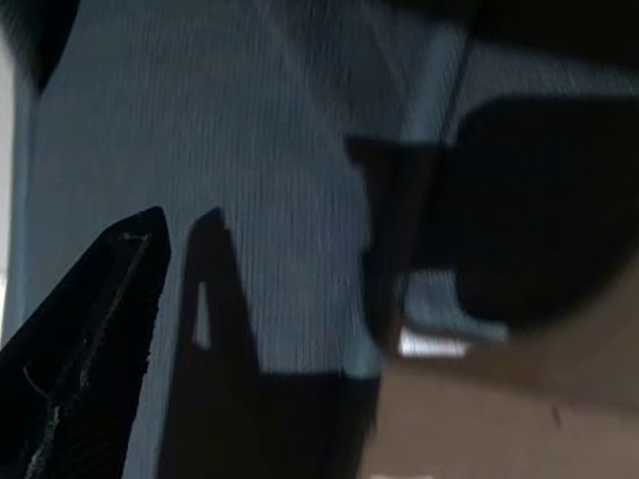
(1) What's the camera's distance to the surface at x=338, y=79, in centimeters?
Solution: approximately 22 cm
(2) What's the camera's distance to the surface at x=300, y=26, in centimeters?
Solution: approximately 22 cm
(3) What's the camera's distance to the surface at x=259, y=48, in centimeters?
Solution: approximately 22 cm
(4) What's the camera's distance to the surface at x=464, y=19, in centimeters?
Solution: approximately 21 cm
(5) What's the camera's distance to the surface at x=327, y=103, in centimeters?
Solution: approximately 22 cm
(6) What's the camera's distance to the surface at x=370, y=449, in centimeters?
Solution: approximately 24 cm
